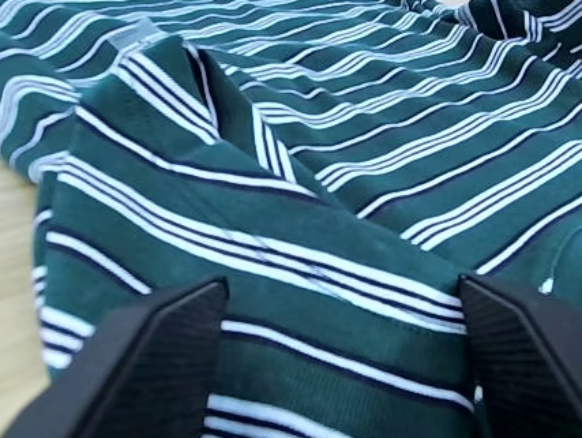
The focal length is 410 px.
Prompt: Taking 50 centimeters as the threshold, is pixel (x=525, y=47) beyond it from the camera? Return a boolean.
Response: False

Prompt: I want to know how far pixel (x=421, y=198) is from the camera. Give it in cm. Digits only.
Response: 14.3

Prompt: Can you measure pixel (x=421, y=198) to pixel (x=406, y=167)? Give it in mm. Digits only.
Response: 18

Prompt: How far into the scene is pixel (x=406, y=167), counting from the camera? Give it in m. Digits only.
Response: 0.156

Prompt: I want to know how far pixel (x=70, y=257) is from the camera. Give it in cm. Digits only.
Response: 11.2

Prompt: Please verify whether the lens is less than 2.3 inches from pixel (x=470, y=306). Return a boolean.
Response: False

